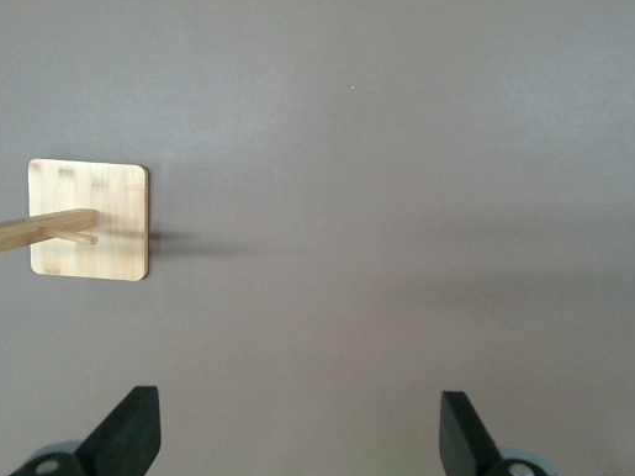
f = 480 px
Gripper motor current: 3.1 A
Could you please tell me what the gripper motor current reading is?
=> It is 3.1 A.
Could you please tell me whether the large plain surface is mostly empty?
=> Yes, it is mostly empty.
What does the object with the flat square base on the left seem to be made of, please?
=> It seems to be made of light-coloured wood.
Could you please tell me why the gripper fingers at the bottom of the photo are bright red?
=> They're actually black, not red.
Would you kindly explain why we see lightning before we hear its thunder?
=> Light travels through air much faster than sound does.
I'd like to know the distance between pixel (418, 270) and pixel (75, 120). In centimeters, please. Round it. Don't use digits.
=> fifty-one centimetres
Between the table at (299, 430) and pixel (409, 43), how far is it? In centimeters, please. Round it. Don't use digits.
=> fifty-seven centimetres
